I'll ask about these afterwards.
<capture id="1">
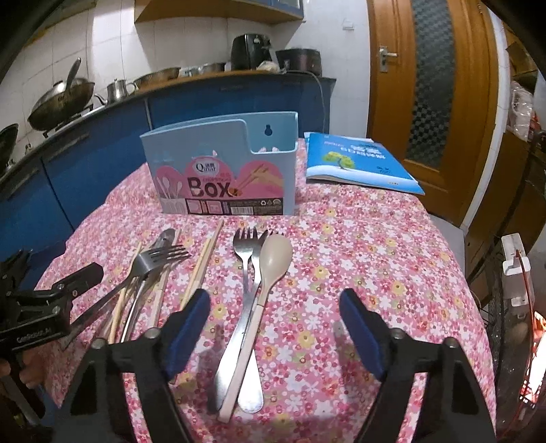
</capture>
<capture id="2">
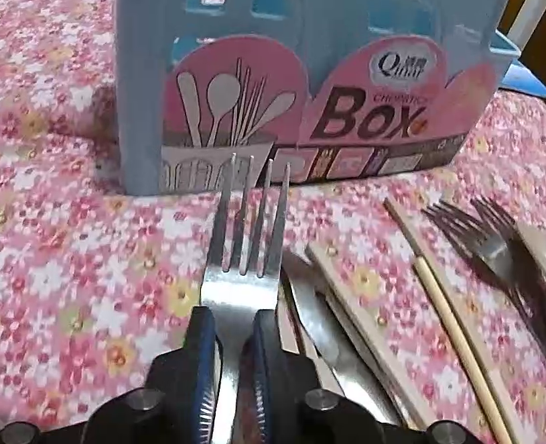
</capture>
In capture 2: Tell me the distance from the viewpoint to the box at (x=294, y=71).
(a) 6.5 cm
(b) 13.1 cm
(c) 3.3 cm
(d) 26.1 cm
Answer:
b
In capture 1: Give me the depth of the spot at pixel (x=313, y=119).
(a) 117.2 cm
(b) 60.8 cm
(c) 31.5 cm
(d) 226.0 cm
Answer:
a
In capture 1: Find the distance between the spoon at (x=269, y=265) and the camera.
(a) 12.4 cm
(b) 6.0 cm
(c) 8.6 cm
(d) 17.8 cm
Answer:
d
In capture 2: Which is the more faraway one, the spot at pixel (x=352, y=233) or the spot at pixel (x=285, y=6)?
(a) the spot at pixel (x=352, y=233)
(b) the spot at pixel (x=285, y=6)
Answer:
a
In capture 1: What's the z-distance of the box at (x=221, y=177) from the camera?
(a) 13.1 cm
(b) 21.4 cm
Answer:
b
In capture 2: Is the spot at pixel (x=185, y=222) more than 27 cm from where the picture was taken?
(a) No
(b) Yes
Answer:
a
